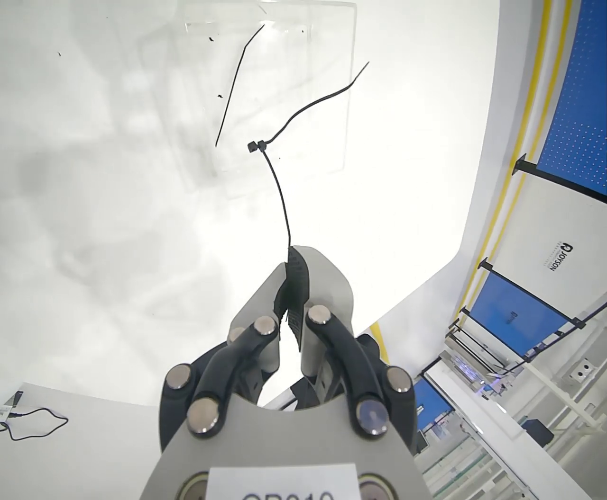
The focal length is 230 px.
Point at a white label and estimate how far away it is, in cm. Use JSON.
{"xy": [335, 481], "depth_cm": 4.7}
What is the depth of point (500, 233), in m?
2.431
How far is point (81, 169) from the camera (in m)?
0.130
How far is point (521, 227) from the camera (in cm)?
217.6
